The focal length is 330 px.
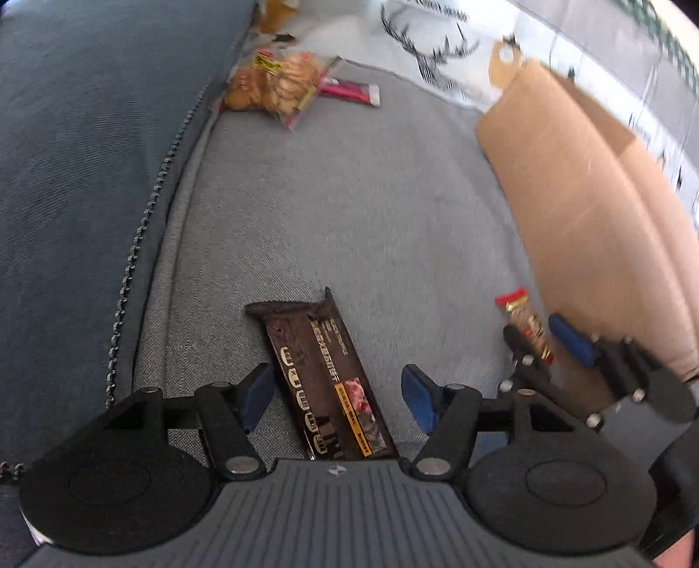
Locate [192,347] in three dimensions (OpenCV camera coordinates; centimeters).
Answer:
(-8.1, 3.0, 16.5)

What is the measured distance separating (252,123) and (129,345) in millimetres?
211

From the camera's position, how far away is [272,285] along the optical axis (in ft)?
0.630

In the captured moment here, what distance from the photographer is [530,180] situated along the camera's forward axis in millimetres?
251

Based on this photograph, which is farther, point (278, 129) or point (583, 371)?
point (278, 129)

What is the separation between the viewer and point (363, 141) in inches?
10.64

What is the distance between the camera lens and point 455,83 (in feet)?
1.301

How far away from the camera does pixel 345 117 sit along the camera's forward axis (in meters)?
0.281

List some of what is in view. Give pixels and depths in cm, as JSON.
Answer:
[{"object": "dark brown bar", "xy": [326, 372], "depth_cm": 15.4}, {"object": "pink stick pack", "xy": [350, 90], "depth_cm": 29.6}, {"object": "dark blue backrest", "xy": [79, 153], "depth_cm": 7.8}]

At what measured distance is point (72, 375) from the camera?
82 mm

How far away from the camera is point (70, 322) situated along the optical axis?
85mm

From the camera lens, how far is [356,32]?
36.8 centimetres

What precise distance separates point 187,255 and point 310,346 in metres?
0.098

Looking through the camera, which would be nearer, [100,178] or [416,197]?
[100,178]

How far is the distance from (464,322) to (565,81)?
33.3 cm

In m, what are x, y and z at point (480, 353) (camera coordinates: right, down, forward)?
(0.098, 0.042, 0.209)

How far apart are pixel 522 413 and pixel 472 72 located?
57.9 cm

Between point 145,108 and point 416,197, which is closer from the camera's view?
point 145,108
